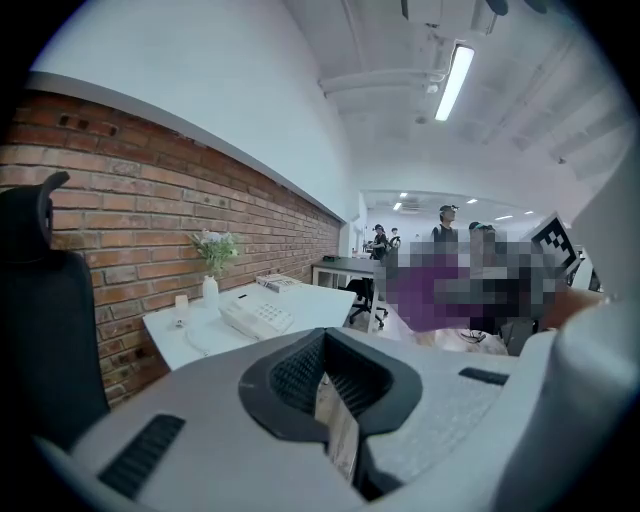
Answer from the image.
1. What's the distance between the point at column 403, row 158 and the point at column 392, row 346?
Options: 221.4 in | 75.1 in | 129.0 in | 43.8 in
129.0 in
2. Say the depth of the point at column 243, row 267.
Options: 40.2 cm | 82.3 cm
82.3 cm
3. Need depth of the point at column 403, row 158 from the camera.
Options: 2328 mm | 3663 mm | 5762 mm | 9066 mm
2328 mm
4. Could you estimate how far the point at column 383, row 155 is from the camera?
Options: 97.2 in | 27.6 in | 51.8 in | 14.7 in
97.2 in
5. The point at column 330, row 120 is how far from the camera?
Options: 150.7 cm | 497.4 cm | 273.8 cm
150.7 cm
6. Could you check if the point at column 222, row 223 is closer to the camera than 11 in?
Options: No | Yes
No
